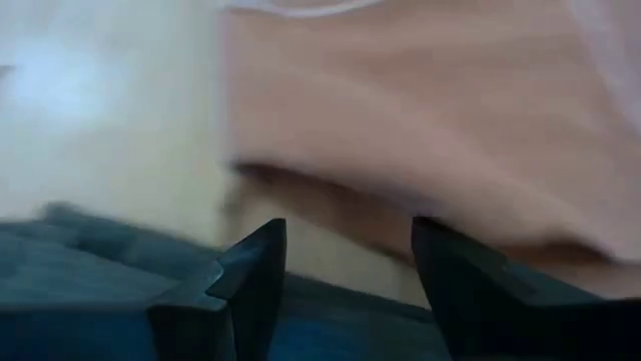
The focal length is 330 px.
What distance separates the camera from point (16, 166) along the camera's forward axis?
15.1 centimetres

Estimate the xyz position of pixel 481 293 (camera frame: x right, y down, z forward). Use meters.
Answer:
(0.034, 0.024, 0.069)

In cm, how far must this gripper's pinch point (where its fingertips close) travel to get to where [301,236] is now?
2.5

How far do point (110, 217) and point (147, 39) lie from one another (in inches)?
3.78

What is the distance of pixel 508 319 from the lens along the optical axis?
0.201 feet

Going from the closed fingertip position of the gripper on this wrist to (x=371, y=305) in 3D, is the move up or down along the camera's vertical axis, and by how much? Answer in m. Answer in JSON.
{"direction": "down", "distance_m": 0.025}

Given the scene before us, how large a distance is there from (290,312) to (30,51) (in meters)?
0.199

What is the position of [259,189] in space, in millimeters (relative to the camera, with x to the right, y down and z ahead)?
(-25, 3, 135)

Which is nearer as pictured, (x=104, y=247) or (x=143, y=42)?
(x=104, y=247)

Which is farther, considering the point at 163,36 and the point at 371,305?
the point at 163,36

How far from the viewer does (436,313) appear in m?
0.090

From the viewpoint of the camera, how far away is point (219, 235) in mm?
130

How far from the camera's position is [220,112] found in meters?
0.149

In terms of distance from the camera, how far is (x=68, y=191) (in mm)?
144

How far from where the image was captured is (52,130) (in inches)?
6.16

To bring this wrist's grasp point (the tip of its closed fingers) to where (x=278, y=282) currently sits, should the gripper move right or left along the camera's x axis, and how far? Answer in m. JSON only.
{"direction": "left", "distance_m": 0.023}

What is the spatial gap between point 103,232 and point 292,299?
3.36 inches

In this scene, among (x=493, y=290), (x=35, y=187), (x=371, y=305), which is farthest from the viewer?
(x=35, y=187)

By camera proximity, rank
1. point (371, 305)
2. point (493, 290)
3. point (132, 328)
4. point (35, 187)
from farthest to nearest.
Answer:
point (35, 187) → point (371, 305) → point (493, 290) → point (132, 328)

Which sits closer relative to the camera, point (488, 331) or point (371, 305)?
point (488, 331)

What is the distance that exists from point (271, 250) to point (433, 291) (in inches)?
1.84

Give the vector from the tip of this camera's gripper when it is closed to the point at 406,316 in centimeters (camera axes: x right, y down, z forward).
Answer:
(1.9, 2.8, 0.4)

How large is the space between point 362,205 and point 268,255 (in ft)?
0.179

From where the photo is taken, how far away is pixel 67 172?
147 mm

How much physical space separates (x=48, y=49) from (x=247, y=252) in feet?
0.613

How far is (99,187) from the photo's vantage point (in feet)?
0.468

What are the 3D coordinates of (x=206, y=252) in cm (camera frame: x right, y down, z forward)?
(-4.5, 2.8, 12.7)
